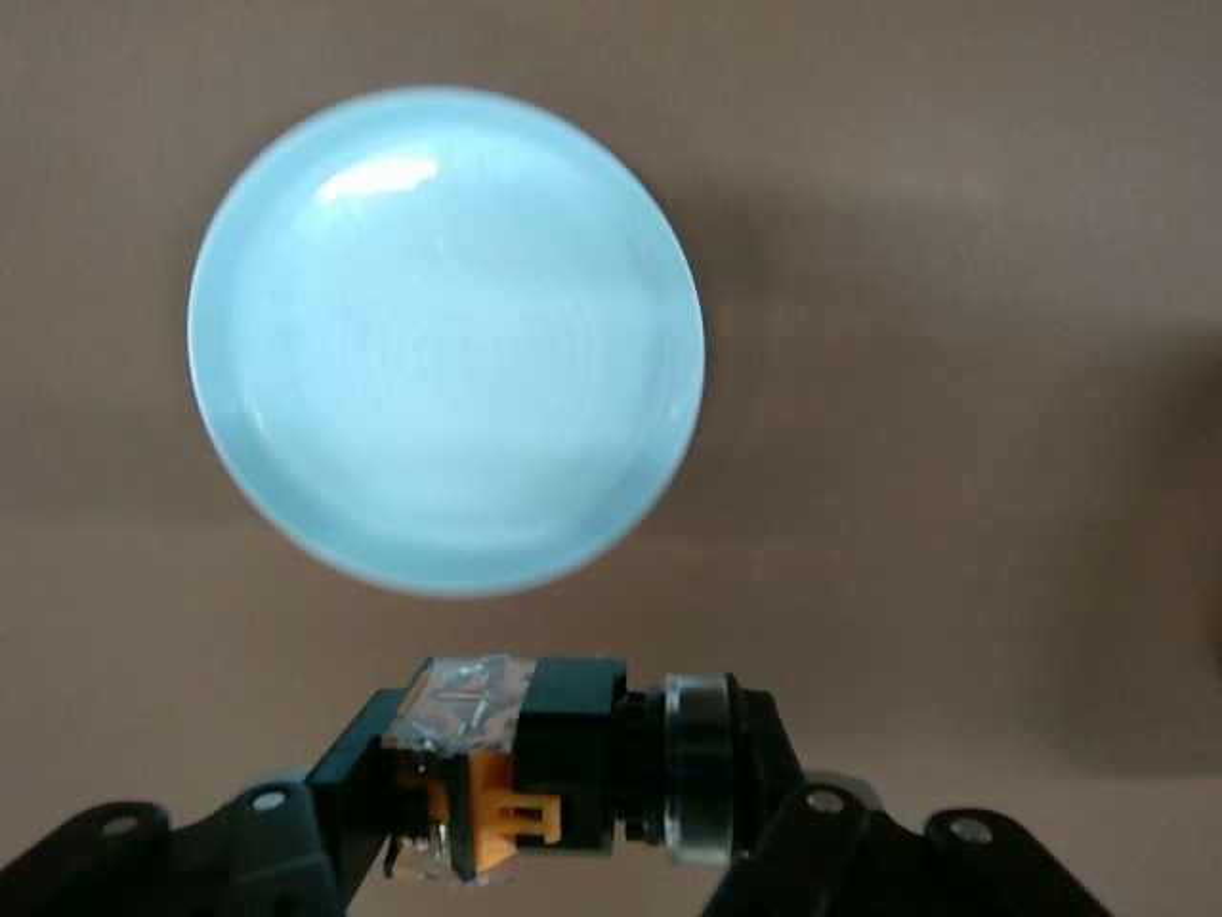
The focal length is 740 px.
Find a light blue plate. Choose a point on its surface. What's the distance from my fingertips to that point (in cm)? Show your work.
Where the fingertips would meet: pixel (570, 746), depth: about 16.4 cm
Light blue plate: pixel (447, 335), depth: about 27.9 cm
Ahead = object depth - fingertip depth = 27.9 - 16.4 = 11.5 cm
Right of the fingertips: about -5.4 cm
Down from the fingertips: about -11.2 cm
Straight-line distance = sqrt(ahead^2 + right^2 + down^2) = sqrt(11.5^2 + (-5.4)^2 + (-11.2)^2) = 16.9 cm
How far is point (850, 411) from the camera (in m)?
0.32
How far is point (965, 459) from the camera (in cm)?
33.4
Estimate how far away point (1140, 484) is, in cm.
35.1
